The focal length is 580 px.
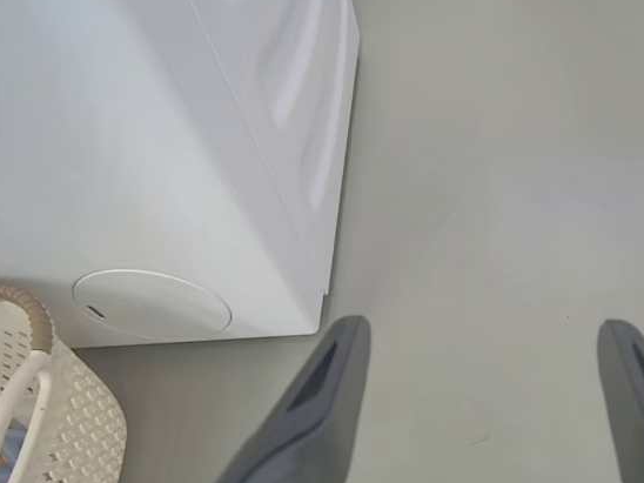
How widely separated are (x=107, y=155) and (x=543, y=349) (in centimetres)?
30.6

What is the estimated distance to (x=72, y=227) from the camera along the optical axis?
0.38m

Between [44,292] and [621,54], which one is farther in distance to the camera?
[621,54]

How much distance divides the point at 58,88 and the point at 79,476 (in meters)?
0.24

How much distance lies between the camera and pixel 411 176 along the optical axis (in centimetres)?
54.9

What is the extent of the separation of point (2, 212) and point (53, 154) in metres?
0.07

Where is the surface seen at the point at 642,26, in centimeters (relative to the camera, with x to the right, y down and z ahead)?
(36.1, -24.8, 58.9)

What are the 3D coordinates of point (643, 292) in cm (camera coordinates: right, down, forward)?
(24.7, 4.0, 40.3)

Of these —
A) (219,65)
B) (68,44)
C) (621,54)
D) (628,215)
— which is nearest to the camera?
(68,44)

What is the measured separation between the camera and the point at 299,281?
0.43 m

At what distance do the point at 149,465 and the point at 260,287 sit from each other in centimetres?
16.0

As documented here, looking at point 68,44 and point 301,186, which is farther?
point 301,186

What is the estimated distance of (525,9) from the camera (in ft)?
2.17

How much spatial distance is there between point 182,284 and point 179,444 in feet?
0.42

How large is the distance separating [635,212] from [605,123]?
0.376 ft

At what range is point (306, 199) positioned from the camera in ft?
1.50

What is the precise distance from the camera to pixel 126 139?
31.2 centimetres

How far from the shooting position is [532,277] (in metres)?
0.44

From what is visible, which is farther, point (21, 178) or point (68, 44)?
point (21, 178)

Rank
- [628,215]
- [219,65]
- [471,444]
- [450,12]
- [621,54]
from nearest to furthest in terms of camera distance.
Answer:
[219,65], [471,444], [628,215], [621,54], [450,12]

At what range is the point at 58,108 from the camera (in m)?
0.30

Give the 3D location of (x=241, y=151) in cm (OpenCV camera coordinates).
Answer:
(-4.3, -5.2, 35.2)

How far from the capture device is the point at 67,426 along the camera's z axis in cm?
39.3
